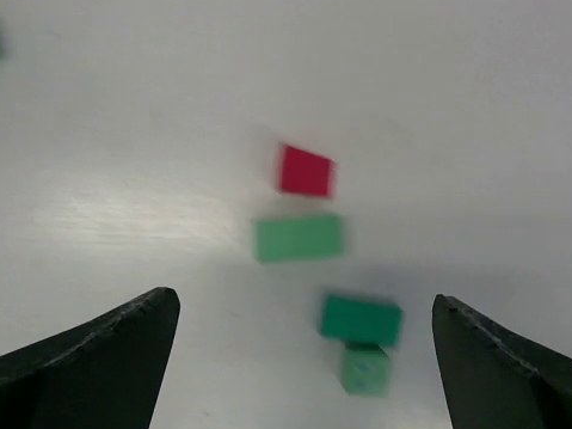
The green block at pixel x=309, y=236 — real length? I need it in cm.
Answer:
~5.9 cm.
I'd like to know the width of the green block at pixel x=309, y=236. I need it in cm.
Answer:
~2.8 cm.
How wide is the red block at pixel x=306, y=173 from the gripper's point of view? I need it in cm.
Answer:
~3.0 cm.
